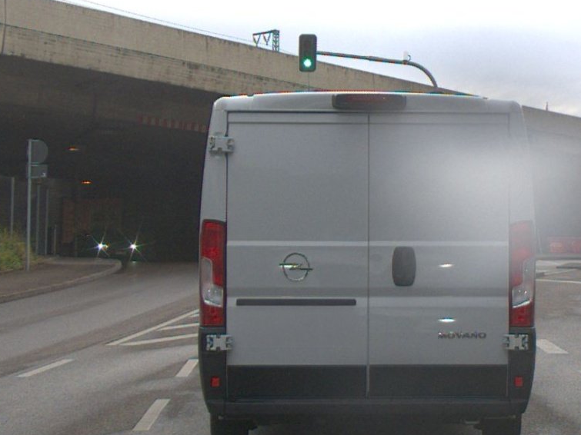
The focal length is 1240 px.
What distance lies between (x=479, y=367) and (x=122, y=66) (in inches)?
1279

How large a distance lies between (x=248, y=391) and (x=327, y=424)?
35.6 inches

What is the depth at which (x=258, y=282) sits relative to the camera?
23.8 ft

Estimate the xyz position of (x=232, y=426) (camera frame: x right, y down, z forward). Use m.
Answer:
(-0.36, 1.23, 7.72)

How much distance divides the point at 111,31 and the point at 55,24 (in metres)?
2.06

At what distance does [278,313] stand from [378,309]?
1.93 feet

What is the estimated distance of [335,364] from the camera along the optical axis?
7282 mm

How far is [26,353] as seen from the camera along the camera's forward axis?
564 inches

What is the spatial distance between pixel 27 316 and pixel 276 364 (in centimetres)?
1339

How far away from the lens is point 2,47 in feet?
117

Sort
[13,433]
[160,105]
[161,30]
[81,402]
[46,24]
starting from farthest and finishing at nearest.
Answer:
[160,105] > [161,30] > [46,24] > [81,402] > [13,433]

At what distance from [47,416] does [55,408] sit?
1.25 feet

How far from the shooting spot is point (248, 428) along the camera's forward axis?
7.27 metres

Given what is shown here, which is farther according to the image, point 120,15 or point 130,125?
point 130,125

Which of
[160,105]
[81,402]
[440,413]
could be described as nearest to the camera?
[440,413]

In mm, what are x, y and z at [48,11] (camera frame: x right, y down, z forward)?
(-6963, -5658, 36624)

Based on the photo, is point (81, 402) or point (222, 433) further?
point (81, 402)

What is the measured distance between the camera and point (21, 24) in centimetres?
3584

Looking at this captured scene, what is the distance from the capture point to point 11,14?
3569 cm

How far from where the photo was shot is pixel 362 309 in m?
7.24

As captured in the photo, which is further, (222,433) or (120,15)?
(120,15)

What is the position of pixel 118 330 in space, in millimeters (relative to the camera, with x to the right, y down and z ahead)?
(-2320, 1458, 17191)

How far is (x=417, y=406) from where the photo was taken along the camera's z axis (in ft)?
23.5
